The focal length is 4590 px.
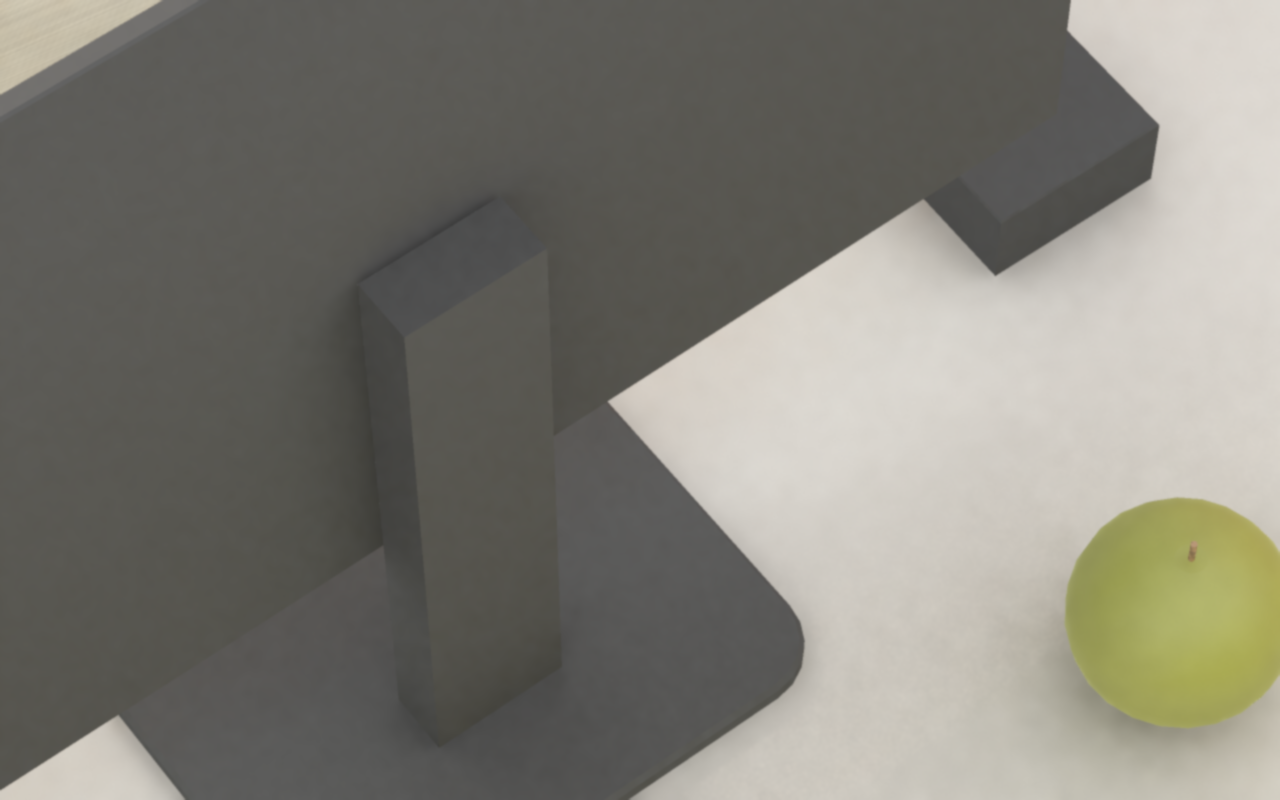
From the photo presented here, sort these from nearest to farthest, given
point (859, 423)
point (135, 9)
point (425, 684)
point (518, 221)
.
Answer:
point (518, 221), point (425, 684), point (859, 423), point (135, 9)

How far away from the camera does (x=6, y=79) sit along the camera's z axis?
6.999 ft

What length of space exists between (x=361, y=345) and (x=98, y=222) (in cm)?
16.5

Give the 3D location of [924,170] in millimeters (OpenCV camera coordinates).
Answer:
(101, -82, 1629)

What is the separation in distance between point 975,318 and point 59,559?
1.489 ft

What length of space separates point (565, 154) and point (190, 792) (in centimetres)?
31.5

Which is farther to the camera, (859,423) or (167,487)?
(859,423)

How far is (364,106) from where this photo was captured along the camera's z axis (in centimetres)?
136.2

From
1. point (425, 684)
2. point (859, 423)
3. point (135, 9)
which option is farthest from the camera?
point (135, 9)

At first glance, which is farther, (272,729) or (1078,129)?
(1078,129)

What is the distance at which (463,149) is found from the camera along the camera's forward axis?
4.646 feet

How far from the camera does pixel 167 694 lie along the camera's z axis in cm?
166.0

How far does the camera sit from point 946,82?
1.592 m

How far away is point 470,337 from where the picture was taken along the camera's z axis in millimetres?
1446

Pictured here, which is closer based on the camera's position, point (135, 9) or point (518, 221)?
point (518, 221)

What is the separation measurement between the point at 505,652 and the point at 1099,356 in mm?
275

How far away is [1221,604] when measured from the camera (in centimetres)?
160.6

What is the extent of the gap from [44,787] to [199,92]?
426 millimetres

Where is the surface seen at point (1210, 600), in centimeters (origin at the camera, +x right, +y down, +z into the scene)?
(20.0, 7.0, 160.5)

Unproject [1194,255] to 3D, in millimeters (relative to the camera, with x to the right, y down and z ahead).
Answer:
(214, -56, 1773)

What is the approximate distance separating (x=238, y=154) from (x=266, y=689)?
14.53 inches

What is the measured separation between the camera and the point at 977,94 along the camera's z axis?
5.294 ft

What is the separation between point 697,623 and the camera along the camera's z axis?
1675mm
